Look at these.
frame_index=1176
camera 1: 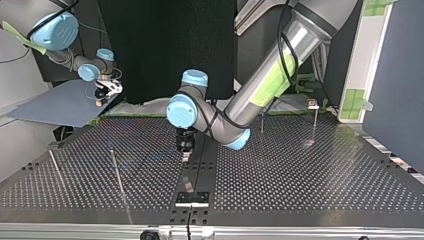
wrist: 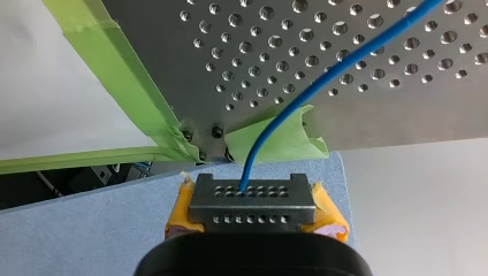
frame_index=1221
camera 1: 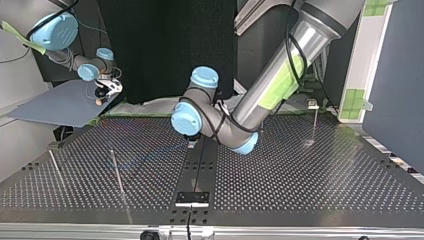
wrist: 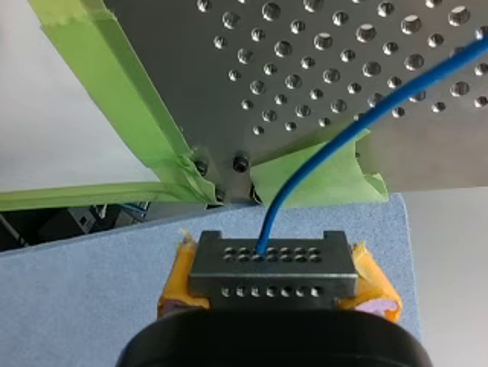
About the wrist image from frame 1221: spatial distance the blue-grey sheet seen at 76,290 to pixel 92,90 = 195 mm
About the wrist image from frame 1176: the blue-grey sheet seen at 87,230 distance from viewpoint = 390 mm
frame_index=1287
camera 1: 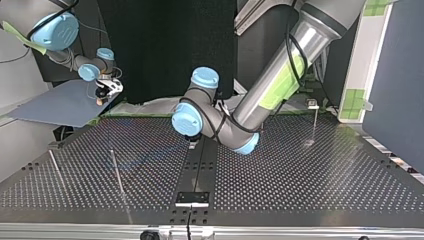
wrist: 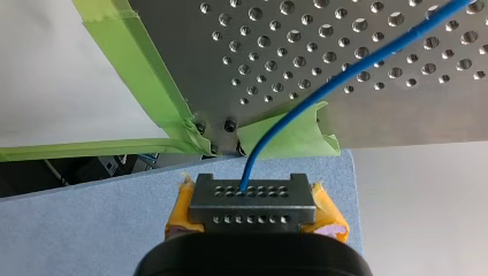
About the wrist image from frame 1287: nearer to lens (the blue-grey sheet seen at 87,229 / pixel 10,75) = pixel 10,75
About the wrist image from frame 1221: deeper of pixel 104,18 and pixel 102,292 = pixel 102,292
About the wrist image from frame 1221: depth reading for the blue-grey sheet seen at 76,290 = 396 mm
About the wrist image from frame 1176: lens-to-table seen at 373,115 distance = 263 mm
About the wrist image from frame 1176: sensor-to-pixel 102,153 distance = 365 mm
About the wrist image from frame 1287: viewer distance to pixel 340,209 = 384 mm
